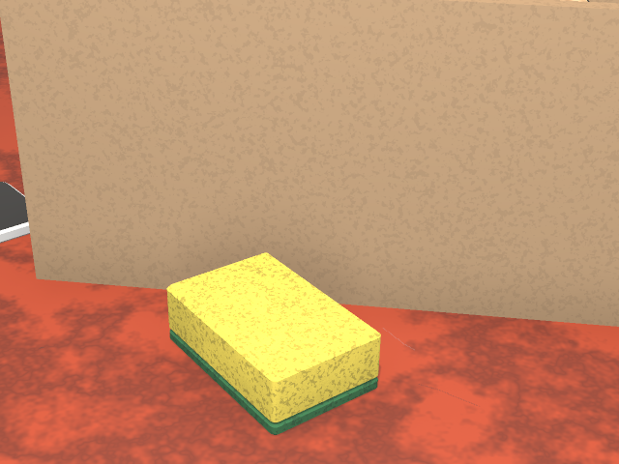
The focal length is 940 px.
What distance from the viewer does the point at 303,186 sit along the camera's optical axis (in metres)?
0.489

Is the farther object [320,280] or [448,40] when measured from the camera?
[320,280]

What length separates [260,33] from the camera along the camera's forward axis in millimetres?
454

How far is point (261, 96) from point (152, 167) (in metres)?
0.073

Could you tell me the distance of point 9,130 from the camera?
0.731 m

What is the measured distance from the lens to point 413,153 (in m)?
0.473

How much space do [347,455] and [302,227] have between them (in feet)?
0.445

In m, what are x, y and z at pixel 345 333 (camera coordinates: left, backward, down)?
(-0.017, -0.437, 0.047)

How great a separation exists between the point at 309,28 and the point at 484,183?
0.384 feet

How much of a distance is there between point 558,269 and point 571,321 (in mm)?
33

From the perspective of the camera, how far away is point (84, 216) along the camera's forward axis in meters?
0.514

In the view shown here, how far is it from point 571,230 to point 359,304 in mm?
120

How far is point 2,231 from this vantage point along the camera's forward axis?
1.873 ft

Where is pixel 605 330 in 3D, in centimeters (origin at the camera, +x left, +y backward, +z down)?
(-15.8, -50.1, 5.2)

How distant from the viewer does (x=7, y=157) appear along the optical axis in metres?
0.687

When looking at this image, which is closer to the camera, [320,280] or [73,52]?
[73,52]

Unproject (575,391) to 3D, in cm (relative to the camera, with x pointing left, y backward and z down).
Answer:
(-12.9, -45.4, 7.7)

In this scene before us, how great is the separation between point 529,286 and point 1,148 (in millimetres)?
410

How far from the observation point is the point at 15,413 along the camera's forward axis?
0.433 m

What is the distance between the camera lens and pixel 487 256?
19.48 inches
